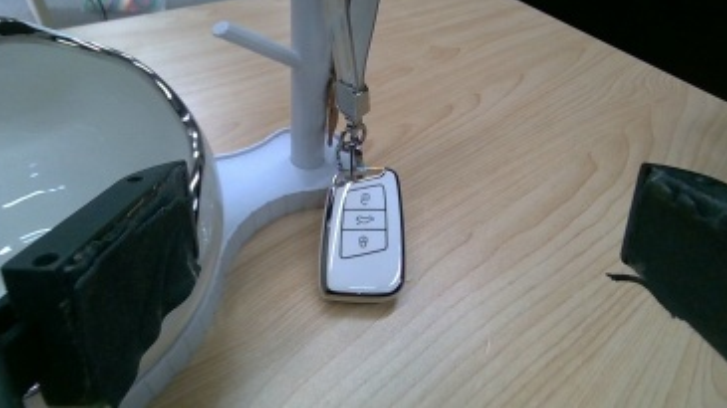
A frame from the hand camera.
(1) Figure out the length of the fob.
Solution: Roughly 6.4 cm at its longest.
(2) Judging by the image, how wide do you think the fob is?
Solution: Approximately 3.8 cm.
